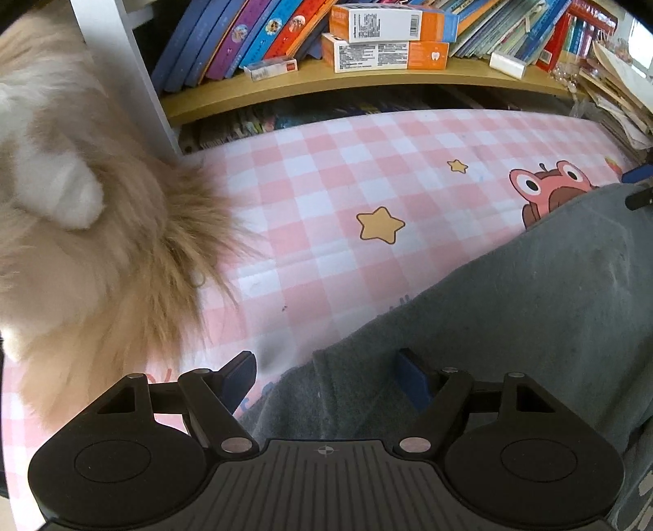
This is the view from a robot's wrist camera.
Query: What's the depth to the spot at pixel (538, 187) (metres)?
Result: 0.233 metres
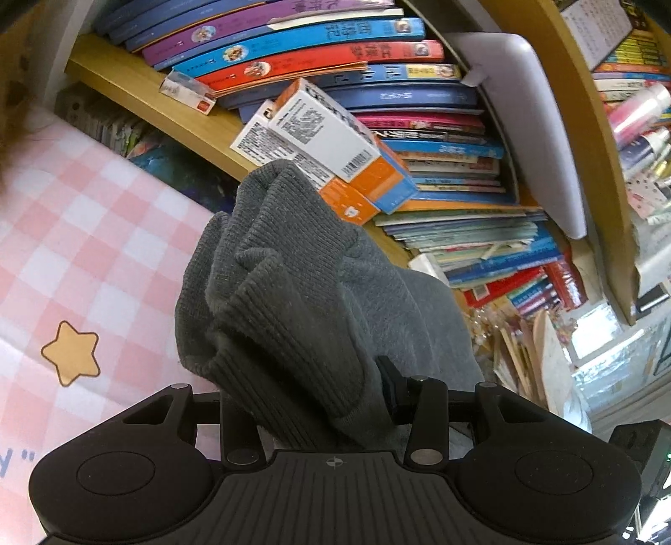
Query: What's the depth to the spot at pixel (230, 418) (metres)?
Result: 0.078 metres
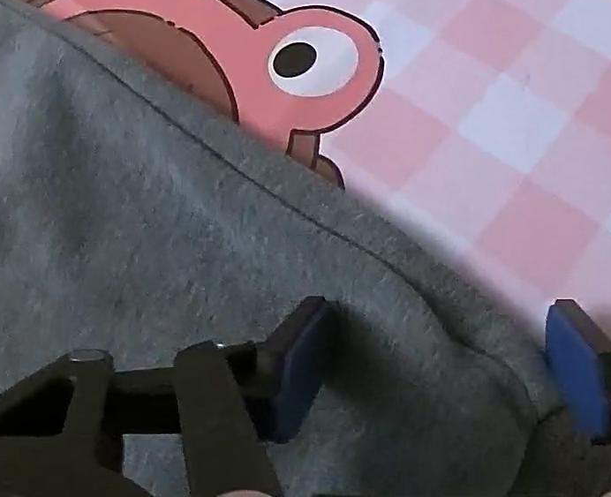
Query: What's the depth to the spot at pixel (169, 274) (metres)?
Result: 0.174 metres
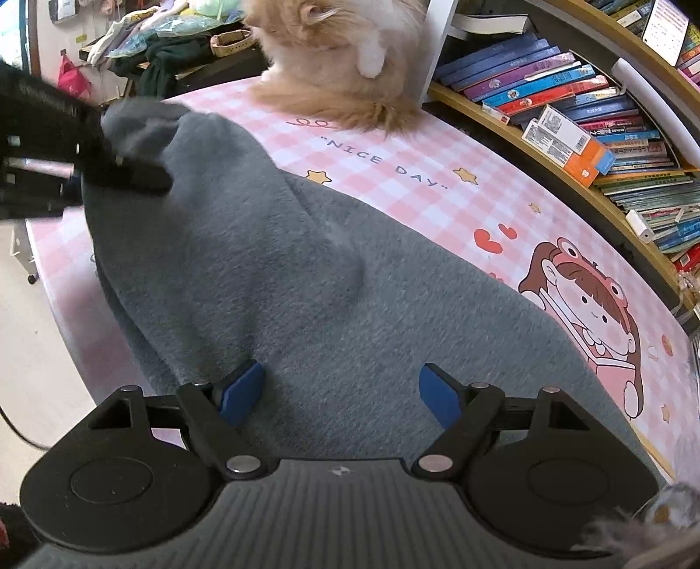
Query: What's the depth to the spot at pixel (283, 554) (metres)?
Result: 0.035 metres
